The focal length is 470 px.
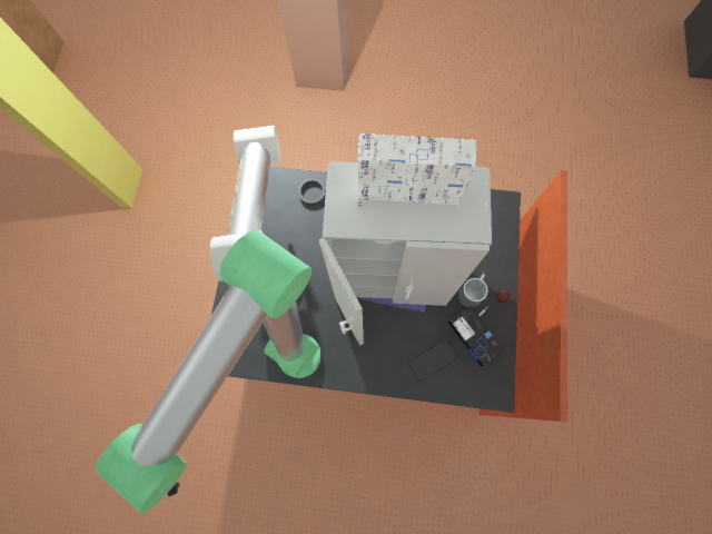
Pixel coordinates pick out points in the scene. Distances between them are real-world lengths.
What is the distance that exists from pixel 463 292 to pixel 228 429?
137.7 cm

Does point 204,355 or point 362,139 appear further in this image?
point 362,139

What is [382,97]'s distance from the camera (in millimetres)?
2712

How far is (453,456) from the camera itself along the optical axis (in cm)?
216.1

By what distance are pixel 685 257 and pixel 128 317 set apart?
2.846m

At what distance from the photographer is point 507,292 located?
1.515 m

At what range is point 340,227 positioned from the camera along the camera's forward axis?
1.012 m

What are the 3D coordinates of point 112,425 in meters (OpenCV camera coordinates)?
(-1.150, 0.750, 2.231)

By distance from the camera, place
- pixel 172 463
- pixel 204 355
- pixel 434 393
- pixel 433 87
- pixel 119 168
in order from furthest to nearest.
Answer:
pixel 433 87 → pixel 119 168 → pixel 434 393 → pixel 172 463 → pixel 204 355

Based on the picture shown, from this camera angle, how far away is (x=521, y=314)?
1.743 metres

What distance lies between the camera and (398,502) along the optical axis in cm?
211.2

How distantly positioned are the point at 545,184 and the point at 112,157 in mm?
2228

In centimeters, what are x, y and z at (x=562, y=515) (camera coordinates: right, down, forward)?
(91.2, 109.9, 208.3)

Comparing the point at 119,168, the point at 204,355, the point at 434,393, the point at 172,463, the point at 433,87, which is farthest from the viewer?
the point at 433,87

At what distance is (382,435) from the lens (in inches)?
86.34

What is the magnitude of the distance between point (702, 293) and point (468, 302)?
1626 mm

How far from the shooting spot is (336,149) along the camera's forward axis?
262.2 centimetres

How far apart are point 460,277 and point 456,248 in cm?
22.7

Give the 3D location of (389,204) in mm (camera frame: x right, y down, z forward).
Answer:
(74, -137, 1025)

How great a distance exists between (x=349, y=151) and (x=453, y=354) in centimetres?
149.2

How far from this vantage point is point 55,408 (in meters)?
2.258

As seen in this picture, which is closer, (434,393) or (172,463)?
(172,463)

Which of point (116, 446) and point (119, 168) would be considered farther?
point (119, 168)
